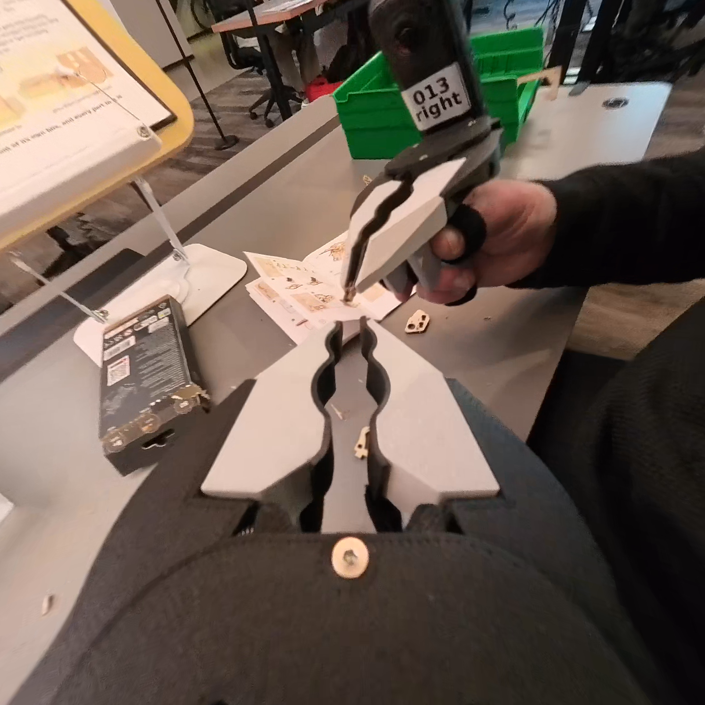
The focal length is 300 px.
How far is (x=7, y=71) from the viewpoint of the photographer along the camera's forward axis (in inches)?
10.63

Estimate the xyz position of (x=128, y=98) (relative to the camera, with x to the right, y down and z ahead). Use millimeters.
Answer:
(-232, -263, 307)

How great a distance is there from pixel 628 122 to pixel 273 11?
229.3cm

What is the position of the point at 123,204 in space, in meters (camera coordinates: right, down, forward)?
(-1.906, -1.228, 2.458)

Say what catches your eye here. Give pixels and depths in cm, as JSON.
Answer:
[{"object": "green bin", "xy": [381, 114], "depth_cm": 47.6}, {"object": "instruction stand", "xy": [206, 271], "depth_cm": 44.6}, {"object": "grey table", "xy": [477, 362], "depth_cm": 27.7}, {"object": "instruction leaflet", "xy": [301, 293], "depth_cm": 32.0}, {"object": "black box", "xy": [145, 378], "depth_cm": 31.0}]

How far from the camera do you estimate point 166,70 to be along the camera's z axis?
387.0cm

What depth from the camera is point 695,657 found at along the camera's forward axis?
0.101m

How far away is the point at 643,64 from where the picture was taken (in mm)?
1834

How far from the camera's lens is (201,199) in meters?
0.601

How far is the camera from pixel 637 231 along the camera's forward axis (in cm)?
23.4

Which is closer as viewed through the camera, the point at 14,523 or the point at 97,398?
the point at 14,523

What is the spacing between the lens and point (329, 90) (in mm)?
2296

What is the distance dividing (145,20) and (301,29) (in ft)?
10.854

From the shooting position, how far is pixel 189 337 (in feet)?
1.183

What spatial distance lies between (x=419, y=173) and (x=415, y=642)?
226 millimetres

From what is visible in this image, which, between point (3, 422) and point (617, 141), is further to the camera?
point (617, 141)

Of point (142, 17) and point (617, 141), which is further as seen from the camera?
point (142, 17)
